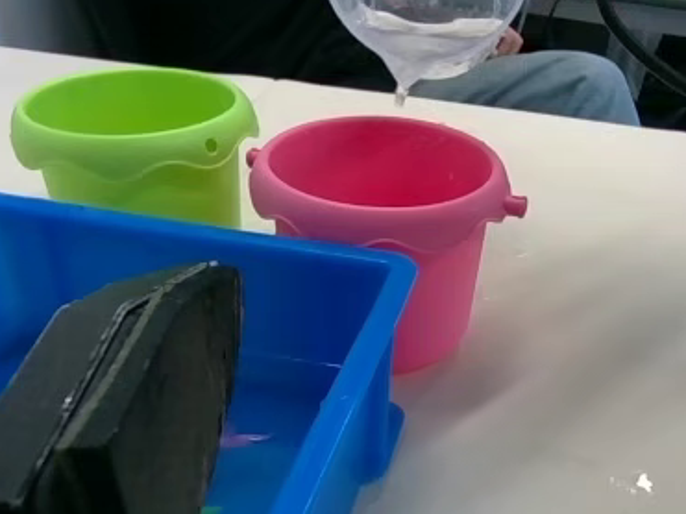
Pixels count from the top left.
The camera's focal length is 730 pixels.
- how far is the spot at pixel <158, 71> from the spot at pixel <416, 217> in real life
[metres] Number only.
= 0.207
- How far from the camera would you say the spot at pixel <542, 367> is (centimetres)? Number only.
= 33.2
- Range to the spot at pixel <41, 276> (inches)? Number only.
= 12.5
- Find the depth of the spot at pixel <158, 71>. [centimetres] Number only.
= 42.0
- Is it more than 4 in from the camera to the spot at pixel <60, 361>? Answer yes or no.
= no
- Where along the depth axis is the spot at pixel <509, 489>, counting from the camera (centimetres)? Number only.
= 26.7
